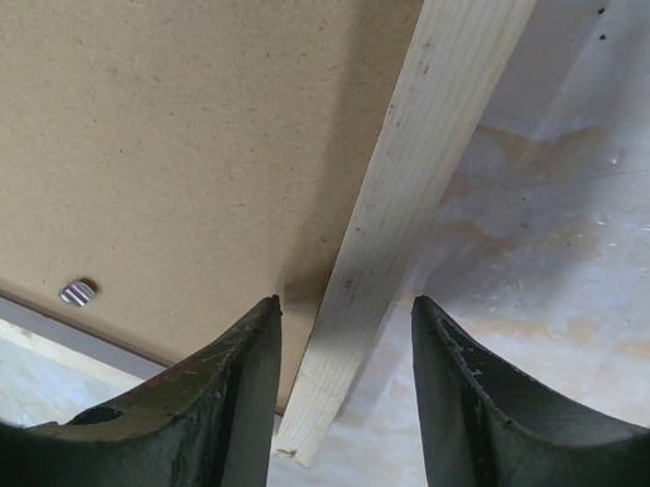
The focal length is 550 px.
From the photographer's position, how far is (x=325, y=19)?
10.5 centimetres

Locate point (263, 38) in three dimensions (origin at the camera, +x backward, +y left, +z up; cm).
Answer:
(-11.1, 1.2, 4.2)

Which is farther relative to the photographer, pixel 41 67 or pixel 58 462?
pixel 41 67

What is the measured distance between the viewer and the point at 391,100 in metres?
0.10

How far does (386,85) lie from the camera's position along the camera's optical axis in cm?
10.9

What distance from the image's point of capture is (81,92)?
13.5 cm

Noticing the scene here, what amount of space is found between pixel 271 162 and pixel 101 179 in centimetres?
5.3

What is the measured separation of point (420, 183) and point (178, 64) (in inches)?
2.34

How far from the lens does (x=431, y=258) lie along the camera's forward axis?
0.14 m

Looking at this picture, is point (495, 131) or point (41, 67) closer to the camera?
point (495, 131)

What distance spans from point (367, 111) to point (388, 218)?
0.02 metres

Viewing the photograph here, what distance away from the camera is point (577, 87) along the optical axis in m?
0.10

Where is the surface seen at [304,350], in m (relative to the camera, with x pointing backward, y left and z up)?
(-0.172, 0.006, -0.033)

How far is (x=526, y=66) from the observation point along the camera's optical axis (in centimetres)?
10.1

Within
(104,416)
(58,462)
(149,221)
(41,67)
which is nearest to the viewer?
(58,462)

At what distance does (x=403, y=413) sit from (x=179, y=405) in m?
0.13

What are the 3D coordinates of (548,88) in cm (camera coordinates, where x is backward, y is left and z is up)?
(-10.2, -4.3, 3.0)

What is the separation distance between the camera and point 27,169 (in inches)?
6.29

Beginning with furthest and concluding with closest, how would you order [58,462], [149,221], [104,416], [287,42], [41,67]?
[149,221]
[41,67]
[287,42]
[104,416]
[58,462]

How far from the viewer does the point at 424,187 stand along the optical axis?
4.40 inches

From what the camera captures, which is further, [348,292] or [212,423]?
[348,292]

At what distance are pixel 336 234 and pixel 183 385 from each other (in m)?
0.06

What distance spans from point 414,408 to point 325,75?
0.12m
